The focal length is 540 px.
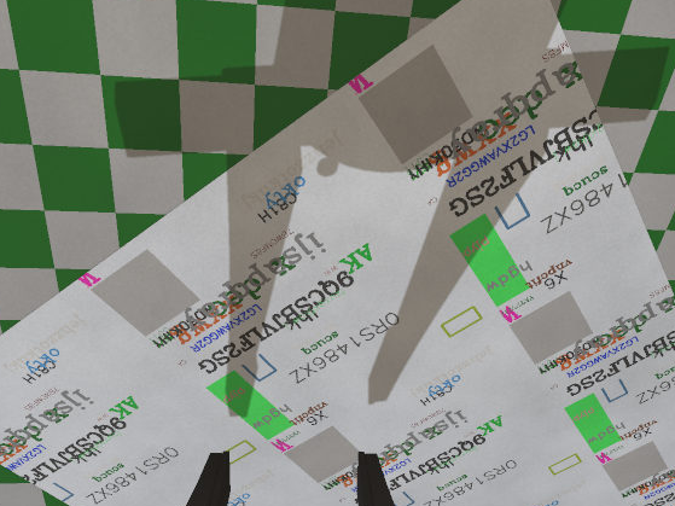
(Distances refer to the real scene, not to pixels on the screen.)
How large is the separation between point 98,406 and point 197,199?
8.0 cm

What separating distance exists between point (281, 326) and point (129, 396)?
54 millimetres

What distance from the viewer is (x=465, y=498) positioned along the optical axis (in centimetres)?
21.5

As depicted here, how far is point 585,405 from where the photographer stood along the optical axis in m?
0.196

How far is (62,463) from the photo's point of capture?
7.01 inches

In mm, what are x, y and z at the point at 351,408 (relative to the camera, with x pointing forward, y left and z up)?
(182, -5, -53)

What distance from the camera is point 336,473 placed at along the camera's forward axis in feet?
0.650

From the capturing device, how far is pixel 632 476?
0.726 ft

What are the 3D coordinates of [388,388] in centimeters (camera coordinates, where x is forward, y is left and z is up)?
(17.9, -1.7, -4.5)

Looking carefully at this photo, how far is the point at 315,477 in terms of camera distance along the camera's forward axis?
0.198m

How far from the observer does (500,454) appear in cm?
20.4

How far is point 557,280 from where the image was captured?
0.543 ft

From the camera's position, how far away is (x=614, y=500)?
228mm

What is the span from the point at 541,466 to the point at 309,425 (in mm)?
95

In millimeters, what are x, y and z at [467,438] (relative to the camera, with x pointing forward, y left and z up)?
(197, -47, -67)
